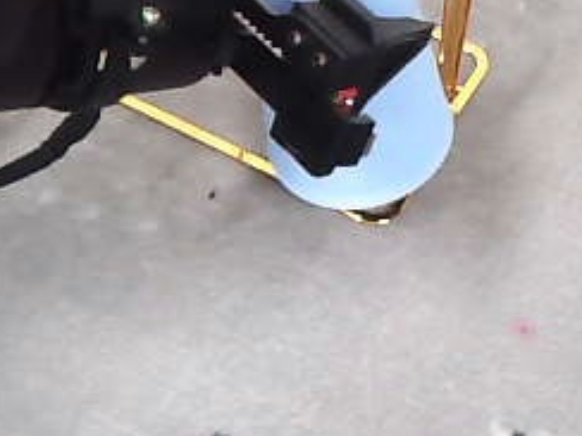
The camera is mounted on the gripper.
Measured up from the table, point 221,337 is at 0 millimetres.
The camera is 415 millimetres above the table.
